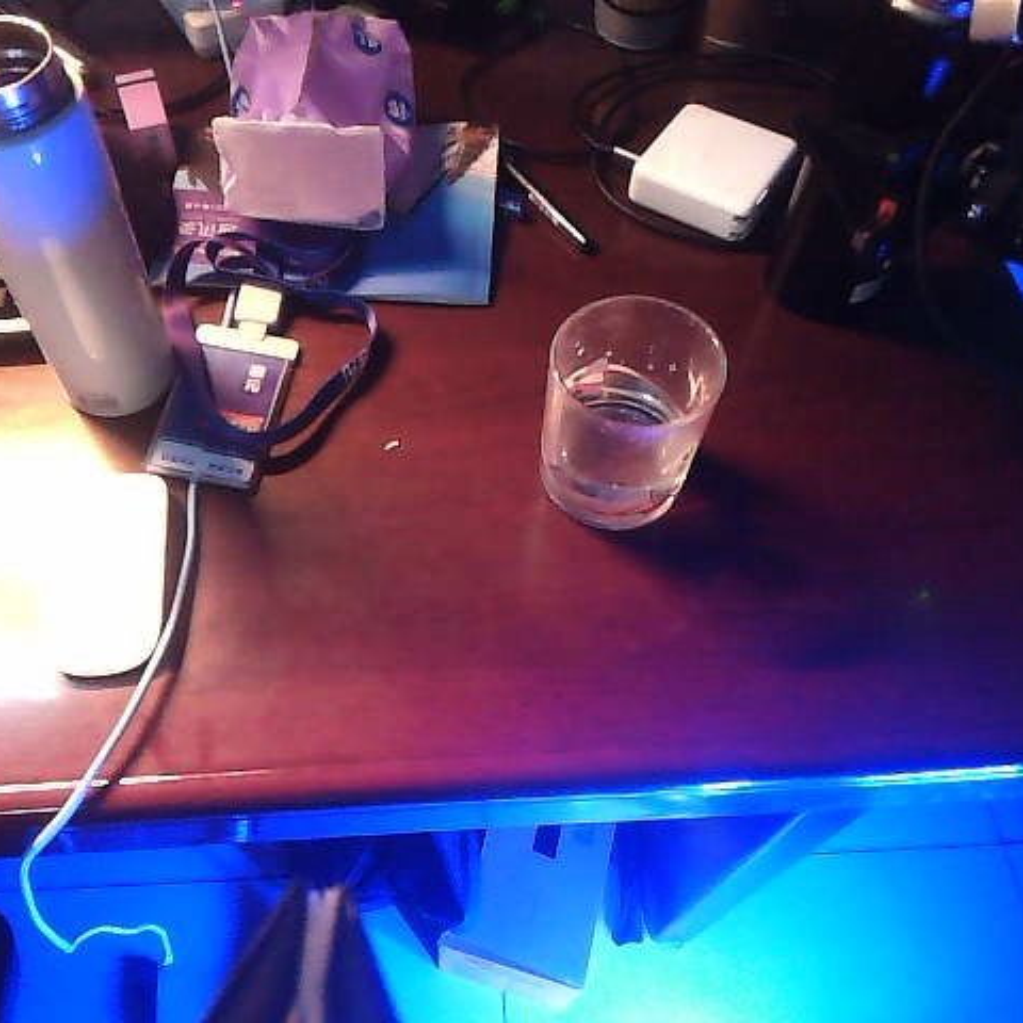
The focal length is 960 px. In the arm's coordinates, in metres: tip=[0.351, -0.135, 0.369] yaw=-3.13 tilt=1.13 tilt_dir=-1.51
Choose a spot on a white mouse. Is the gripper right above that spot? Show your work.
White mouse: at (111, 574)
Going straight down, the gripper lands: below the image
Error right in the image: about -0.169 m
Error up in the image: about 0.229 m
Image right, in the arm's axes = (cos(yaw), sin(yaw)) = (cos(-3.13), sin(-3.13)) = (-1.000, -0.012)
Image up, in the arm's axes = (-sin(yaw), cos(yaw)) = (0.012, -1.000)
Move = error right * image right + error up * image up = -0.169 * (-1.000, -0.012) + 0.229 * (0.012, -1.000) = (0.172, -0.227) m
Target = tip + move = (0.351, -0.135) + (0.172, -0.227) = (0.523, -0.362) m
Distance to move = sqrt(0.172^2 + (-0.227)^2) = 0.285 m
Lined up (within 0.02 m)? 0.285 >= 0.02, so no
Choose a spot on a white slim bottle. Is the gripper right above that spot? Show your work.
White slim bottle: at (43, 233)
Going straight down, the gripper lands: below the image
Error right in the image: about -0.173 m
Error up in the image: about 0.320 m
Image right, in the arm's axes = (cos(yaw), sin(yaw)) = (cos(-3.13), sin(-3.13)) = (-1.000, -0.012)
Image up, in the arm's axes = (-sin(yaw), cos(yaw)) = (0.012, -1.000)
Move = error right * image right + error up * image up = -0.173 * (-1.000, -0.012) + 0.320 * (0.012, -1.000) = (0.177, -0.318) m
Target = tip + move = (0.351, -0.135) + (0.177, -0.318) = (0.528, -0.453) m
Distance to move = sqrt(0.177^2 + (-0.318)^2) = 0.364 m
Lined up (within 0.02 m)? 0.364 >= 0.02, so no
